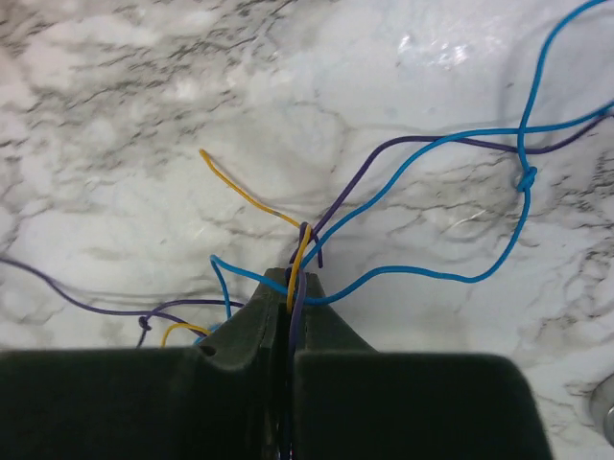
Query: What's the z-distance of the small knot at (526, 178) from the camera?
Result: 13.1 cm
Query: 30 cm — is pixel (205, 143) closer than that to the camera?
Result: yes
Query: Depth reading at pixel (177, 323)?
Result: 17.5 cm
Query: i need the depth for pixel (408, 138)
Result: 13.4 cm
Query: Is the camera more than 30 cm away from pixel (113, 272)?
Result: no
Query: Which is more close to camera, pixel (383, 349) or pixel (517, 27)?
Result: pixel (517, 27)
